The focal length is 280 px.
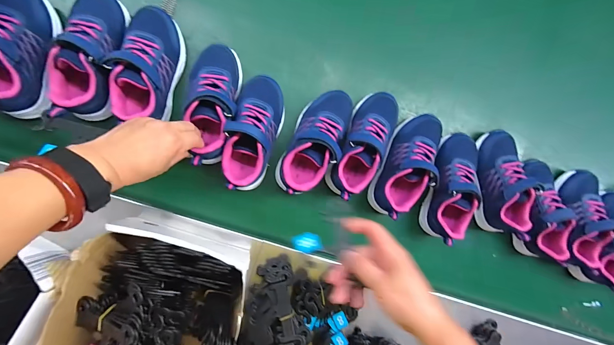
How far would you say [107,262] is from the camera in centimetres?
36.2

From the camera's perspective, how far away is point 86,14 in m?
0.361

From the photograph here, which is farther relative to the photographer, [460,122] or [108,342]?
[460,122]

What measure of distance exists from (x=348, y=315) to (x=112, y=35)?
51.4 centimetres

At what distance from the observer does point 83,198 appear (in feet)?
0.816

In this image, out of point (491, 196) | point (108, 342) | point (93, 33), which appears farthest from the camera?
point (491, 196)

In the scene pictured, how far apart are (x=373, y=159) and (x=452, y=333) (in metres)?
0.223

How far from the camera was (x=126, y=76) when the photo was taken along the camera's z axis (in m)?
0.354

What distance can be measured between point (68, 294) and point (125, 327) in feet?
0.270

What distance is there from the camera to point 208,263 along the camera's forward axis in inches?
12.49

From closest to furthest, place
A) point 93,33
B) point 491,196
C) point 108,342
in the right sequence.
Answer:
point 108,342
point 93,33
point 491,196

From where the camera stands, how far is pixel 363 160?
40.5 centimetres

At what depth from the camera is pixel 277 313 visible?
15.07 inches

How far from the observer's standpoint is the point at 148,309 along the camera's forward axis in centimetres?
32.4

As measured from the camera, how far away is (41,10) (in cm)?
37.4

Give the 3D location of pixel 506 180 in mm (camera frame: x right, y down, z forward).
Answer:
(315, 12, 443)

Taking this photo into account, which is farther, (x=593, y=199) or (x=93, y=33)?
(x=593, y=199)

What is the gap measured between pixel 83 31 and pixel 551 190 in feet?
2.361

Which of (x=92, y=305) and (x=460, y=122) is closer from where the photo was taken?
(x=92, y=305)

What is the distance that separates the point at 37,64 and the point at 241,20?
0.952ft

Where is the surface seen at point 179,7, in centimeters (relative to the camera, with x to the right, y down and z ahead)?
(-19.5, -25.2, 42.5)

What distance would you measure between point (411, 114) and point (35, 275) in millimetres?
544

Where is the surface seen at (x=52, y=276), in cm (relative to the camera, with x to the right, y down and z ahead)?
(-29.4, 12.1, 32.3)
